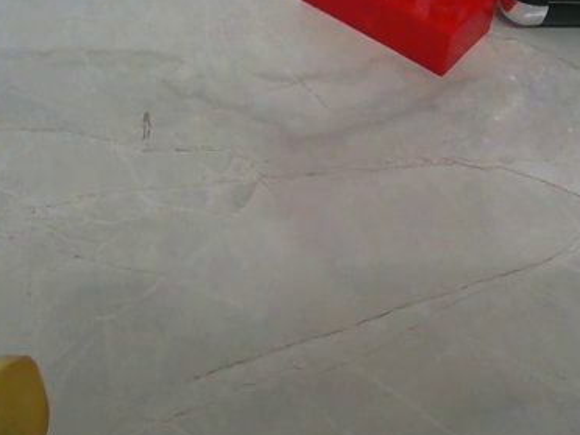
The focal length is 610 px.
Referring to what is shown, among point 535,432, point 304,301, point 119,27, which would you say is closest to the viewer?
point 535,432

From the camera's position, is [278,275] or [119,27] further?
[119,27]

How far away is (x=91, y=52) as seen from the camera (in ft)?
0.69

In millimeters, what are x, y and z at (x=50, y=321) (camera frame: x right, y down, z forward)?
(-59, 25, 160)

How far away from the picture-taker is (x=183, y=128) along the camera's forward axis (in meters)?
0.19

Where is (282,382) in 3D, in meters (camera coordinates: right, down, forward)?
(-0.001, 0.038, 0.148)

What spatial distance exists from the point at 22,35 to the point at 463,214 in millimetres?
164

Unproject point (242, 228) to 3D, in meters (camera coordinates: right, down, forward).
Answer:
(-0.013, 0.003, 0.172)

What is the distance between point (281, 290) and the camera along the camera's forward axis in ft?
0.53

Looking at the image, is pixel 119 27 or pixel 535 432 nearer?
pixel 535 432

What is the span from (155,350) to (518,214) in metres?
0.10

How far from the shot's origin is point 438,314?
15.5 cm

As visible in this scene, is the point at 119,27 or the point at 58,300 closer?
the point at 58,300

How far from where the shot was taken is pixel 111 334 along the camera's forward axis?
157 millimetres

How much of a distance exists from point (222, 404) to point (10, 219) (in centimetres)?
8.1

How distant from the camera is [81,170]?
0.18 meters

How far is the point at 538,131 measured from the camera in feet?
0.61

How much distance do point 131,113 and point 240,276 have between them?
69 mm

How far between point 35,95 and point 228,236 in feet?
0.28

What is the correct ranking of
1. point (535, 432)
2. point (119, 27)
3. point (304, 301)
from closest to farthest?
1. point (535, 432)
2. point (304, 301)
3. point (119, 27)

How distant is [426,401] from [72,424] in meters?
0.08

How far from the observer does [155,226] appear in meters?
0.17

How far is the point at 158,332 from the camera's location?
0.16 metres
